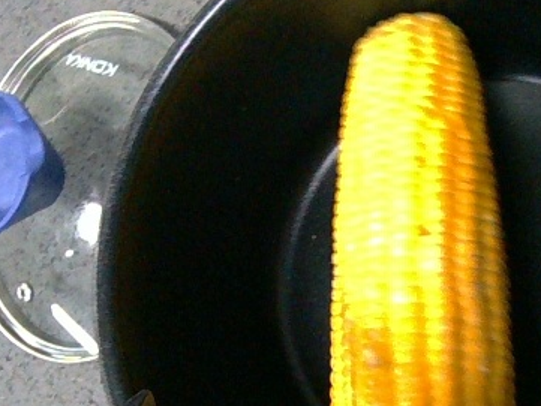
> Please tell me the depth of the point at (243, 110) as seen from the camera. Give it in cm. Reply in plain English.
From the viewpoint of this photo, the point at (243, 110) is 19.6 cm away.
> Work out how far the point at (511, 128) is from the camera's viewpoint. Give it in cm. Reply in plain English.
The distance between the lens and the point at (511, 128) is 19.6 cm.
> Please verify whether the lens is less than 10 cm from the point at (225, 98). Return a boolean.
False
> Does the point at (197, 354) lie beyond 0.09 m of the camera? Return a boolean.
True
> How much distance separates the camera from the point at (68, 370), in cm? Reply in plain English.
Along the camera's viewing axis, the point at (68, 370) is 29.9 cm out.
